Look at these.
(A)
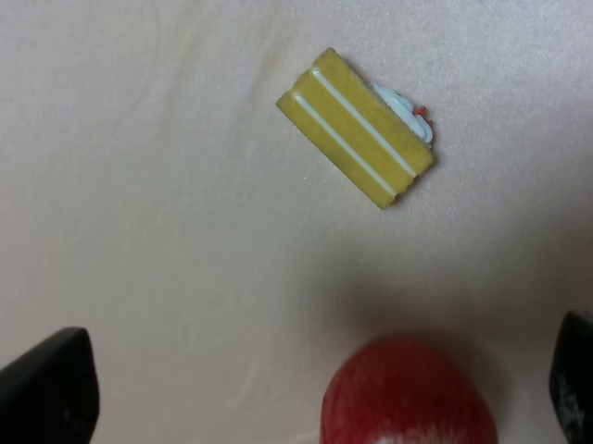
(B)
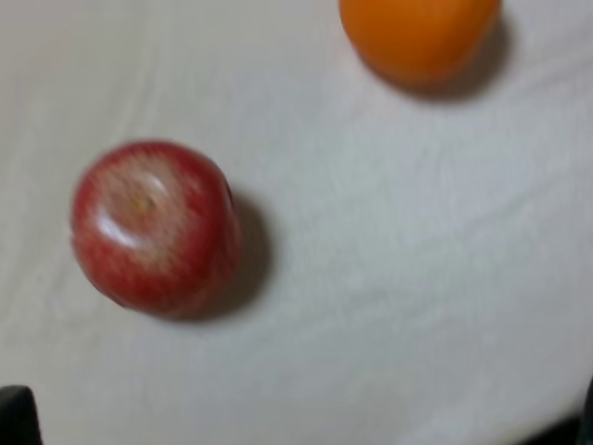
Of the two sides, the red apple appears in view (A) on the right.
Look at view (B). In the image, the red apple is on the left.
